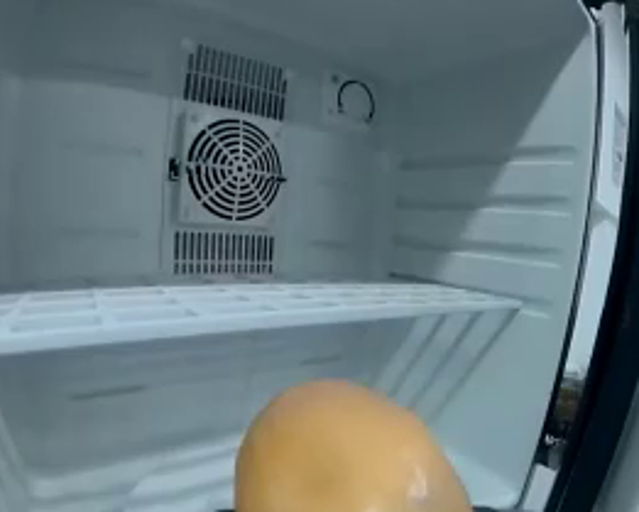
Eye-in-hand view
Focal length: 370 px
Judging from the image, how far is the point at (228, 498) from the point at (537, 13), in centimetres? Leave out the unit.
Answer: 42.9
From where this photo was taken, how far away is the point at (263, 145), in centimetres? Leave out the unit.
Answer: 31.8
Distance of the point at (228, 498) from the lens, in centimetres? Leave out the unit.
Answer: 22.8
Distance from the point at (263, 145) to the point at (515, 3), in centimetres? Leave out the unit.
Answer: 22.6
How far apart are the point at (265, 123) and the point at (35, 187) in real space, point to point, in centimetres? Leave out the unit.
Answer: 18.4
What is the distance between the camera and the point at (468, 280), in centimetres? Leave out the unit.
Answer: 31.8
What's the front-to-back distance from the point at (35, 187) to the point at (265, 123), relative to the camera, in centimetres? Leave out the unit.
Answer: 9.5
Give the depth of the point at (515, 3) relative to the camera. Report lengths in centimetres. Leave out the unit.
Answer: 23.5
